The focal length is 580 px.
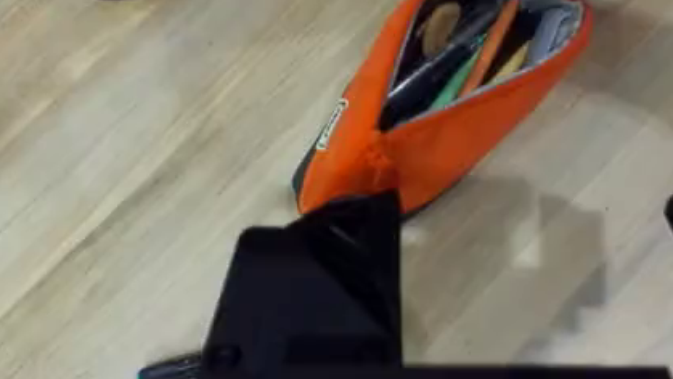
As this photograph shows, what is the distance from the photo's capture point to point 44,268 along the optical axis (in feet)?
1.468

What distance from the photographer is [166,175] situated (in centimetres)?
44.1

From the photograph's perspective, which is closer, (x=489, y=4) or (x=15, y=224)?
(x=489, y=4)

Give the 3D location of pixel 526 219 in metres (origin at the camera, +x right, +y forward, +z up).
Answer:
(0.136, 0.407, -0.021)

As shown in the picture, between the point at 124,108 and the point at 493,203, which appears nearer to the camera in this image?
the point at 493,203

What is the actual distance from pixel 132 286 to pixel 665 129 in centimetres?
40.0

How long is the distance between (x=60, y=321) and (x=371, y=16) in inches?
12.30

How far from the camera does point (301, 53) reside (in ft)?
1.429

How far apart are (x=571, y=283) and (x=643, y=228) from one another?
6.5cm

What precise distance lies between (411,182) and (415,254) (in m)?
0.079

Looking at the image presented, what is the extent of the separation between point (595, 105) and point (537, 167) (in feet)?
0.207

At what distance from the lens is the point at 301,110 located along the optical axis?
43.3 cm

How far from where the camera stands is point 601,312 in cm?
39.7

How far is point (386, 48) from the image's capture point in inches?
13.21

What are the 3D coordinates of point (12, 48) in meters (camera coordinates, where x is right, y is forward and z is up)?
(-0.240, 0.462, 0.105)

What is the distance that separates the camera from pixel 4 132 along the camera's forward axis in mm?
458

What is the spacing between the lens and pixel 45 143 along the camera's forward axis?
454mm

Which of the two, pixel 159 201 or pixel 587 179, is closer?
pixel 587 179

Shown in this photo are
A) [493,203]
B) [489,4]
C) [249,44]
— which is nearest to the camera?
[489,4]

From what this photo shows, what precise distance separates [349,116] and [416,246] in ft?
0.385

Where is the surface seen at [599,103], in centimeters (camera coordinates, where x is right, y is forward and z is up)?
(19.2, 40.6, 6.2)

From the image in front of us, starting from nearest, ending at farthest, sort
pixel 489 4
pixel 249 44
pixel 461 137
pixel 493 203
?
pixel 461 137 < pixel 489 4 < pixel 493 203 < pixel 249 44

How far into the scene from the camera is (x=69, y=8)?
1.505 feet
